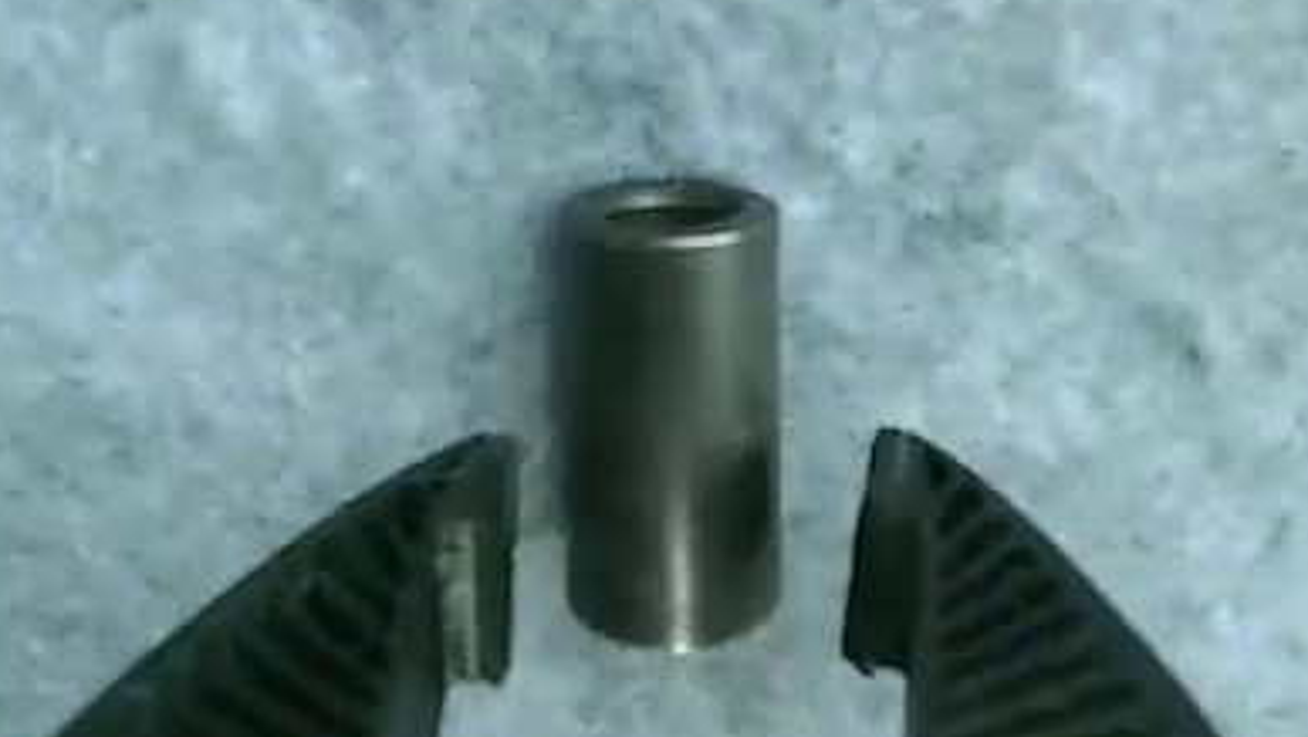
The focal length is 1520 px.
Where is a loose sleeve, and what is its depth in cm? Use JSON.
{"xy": [670, 417], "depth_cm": 10.8}
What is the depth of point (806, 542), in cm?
13.4
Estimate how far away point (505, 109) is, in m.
0.124
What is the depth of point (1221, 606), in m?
0.136
